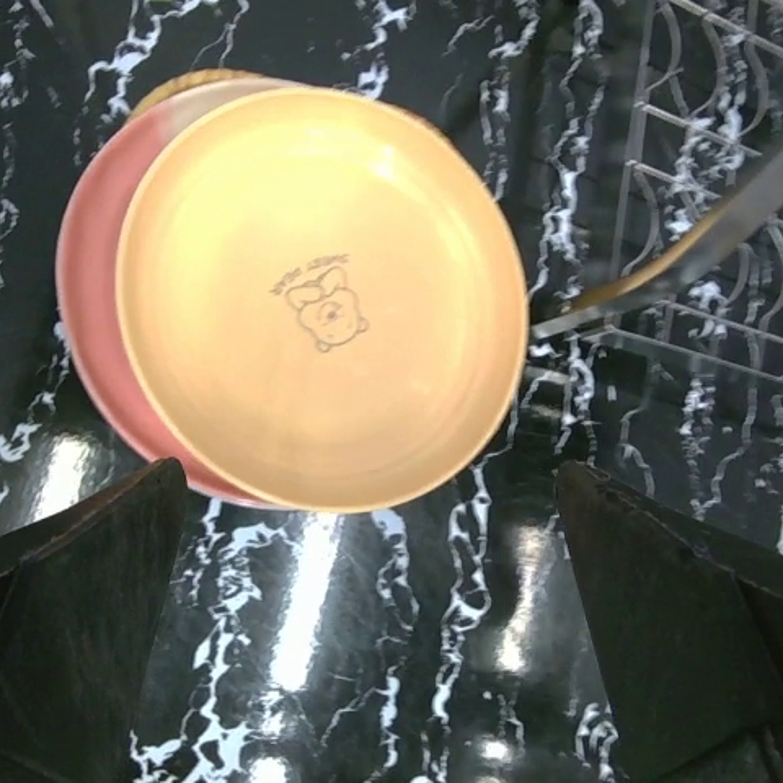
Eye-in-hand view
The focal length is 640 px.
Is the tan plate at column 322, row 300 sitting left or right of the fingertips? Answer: Left.
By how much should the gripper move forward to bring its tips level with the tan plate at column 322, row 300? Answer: 15.9 cm.
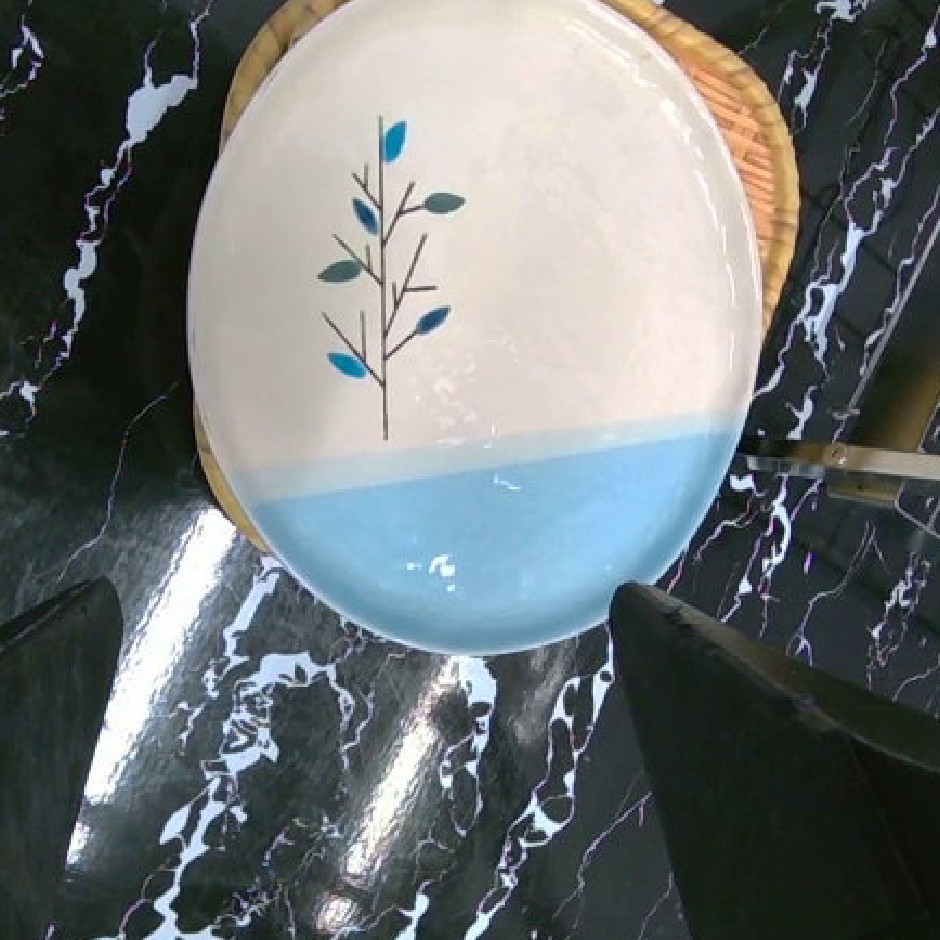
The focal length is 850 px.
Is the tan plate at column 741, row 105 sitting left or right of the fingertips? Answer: Right.
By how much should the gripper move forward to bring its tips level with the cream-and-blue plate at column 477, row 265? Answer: 13.7 cm.
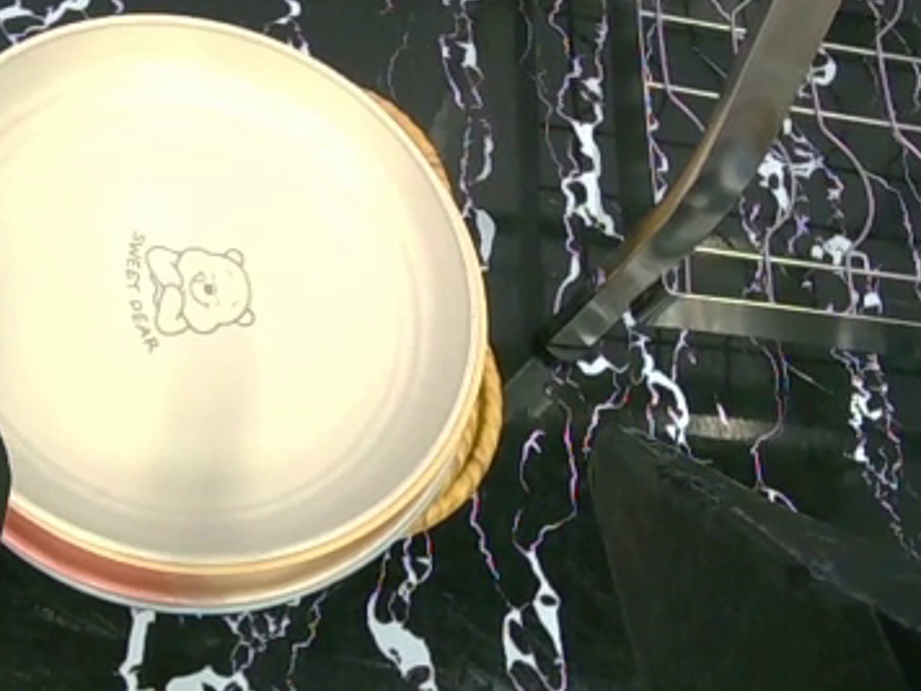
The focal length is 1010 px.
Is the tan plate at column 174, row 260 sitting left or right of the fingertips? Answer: Left.
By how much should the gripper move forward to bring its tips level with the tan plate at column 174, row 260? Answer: 16.4 cm.
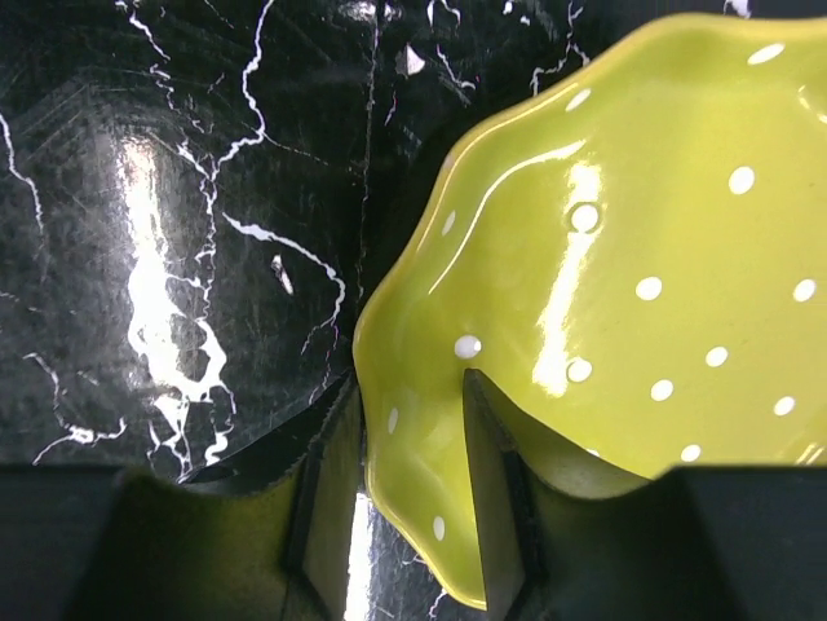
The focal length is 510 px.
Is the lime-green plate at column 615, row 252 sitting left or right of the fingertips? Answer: Right.
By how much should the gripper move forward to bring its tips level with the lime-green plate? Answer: 2.7 cm.
